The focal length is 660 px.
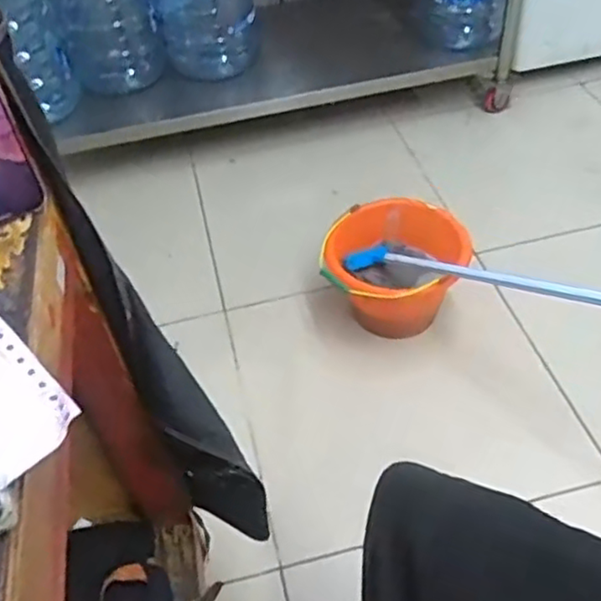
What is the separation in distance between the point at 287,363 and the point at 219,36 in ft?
2.954

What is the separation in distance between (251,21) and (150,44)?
274 millimetres

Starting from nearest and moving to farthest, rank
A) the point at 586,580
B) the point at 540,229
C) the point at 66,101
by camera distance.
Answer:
the point at 586,580 → the point at 66,101 → the point at 540,229

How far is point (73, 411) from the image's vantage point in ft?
1.115

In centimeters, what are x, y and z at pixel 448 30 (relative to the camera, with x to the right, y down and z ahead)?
(41.1, -74.8, 183.9)

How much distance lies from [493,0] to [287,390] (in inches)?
46.52

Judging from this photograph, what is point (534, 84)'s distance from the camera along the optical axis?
6.543 feet

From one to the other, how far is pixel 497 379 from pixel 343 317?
0.345 metres

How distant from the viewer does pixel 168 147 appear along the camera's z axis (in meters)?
1.736

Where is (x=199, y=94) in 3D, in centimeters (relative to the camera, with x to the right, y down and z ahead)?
(-28.2, -58.0, 186.3)

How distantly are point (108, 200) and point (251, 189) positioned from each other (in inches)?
15.61

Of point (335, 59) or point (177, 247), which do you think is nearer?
point (177, 247)

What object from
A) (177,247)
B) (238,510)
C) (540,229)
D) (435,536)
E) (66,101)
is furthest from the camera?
(540,229)

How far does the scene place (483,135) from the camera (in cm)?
195.2

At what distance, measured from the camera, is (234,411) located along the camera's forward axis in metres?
1.345

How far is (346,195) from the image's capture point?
1.794 m

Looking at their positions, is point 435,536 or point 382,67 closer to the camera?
point 435,536

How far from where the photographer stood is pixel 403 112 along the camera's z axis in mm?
1908

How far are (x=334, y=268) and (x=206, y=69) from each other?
2.721 feet

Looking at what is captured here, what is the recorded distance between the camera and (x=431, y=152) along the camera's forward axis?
1.893 m

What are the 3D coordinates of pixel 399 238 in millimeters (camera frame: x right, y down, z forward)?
(217, -137, 1458)

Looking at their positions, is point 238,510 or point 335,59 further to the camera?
point 335,59

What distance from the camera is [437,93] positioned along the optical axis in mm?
1914
